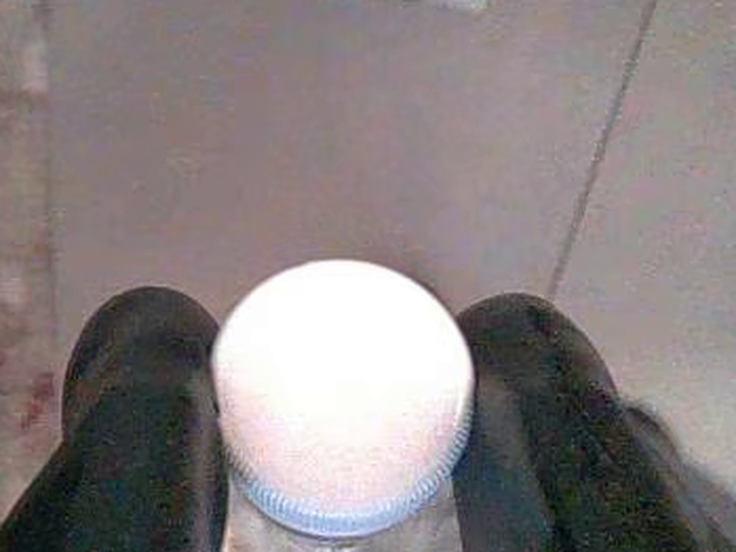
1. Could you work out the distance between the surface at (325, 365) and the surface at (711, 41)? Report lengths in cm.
59.7
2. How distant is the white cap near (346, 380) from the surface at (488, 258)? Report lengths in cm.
54.8
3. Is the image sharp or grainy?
Grainy and soft
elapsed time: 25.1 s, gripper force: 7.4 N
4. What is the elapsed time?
25.1 s
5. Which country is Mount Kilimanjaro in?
Mount Kilimanjaro is in Tanzania.
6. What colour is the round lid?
White
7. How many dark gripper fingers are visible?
Two
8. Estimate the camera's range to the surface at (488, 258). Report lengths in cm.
62.5
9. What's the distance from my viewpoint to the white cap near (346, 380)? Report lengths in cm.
8.4
